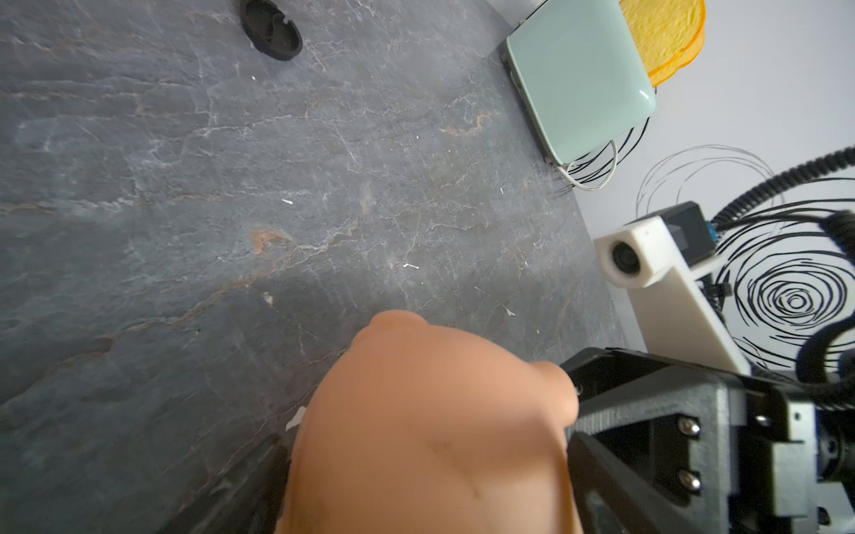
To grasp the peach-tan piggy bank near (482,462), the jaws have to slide right.
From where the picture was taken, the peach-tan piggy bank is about 7.9 centimeters away.
